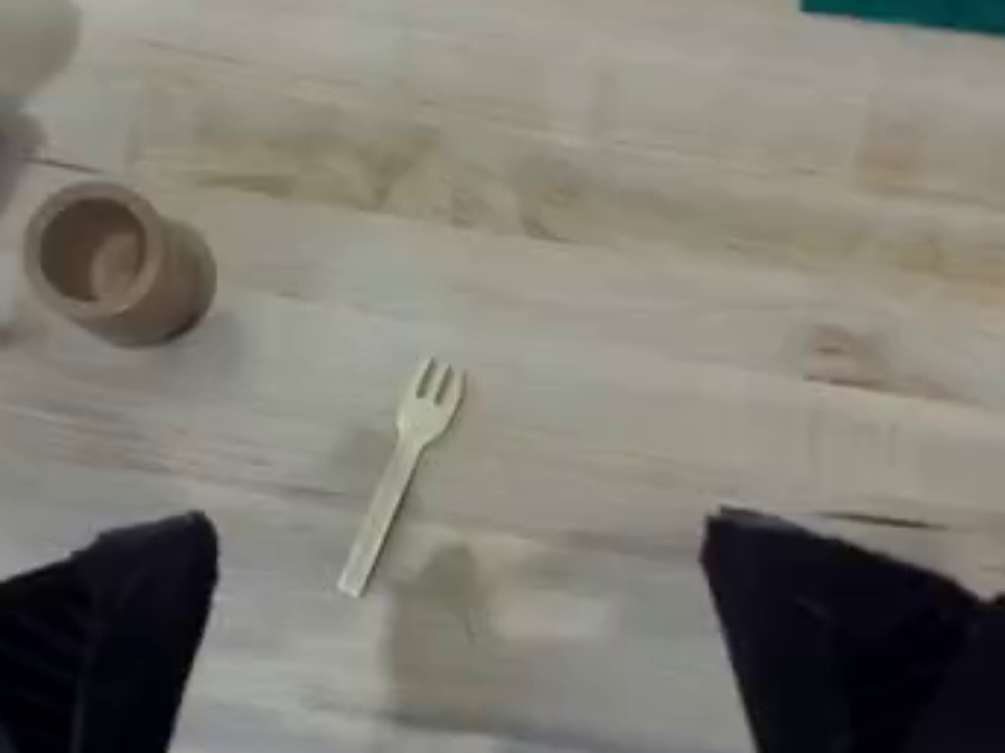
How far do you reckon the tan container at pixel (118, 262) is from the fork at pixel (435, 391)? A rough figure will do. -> It's about 15 cm.
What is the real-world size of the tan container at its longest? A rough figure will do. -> Looks like 8 cm.
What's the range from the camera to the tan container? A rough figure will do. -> Approximately 47 cm.
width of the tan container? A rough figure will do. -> Close to 6 cm.
